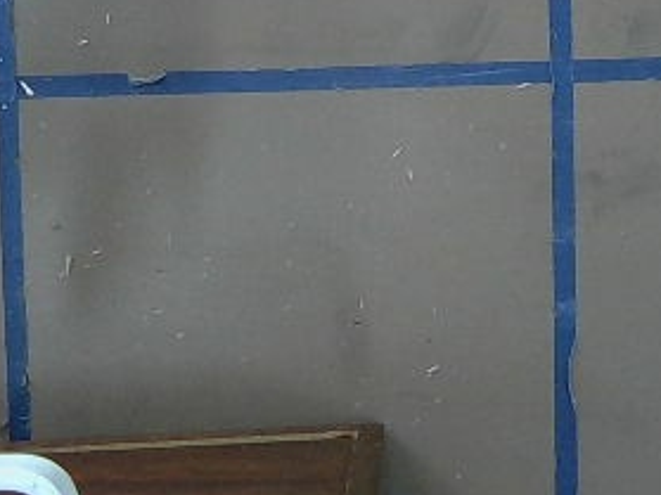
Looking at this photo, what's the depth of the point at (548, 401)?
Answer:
49.2 cm
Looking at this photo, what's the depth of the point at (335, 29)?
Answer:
47.6 cm
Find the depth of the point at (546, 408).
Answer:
49.2 cm
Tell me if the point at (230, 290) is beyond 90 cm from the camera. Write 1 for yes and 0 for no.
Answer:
0
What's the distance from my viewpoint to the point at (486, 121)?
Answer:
47.6 cm
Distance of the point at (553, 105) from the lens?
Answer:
47.3 cm
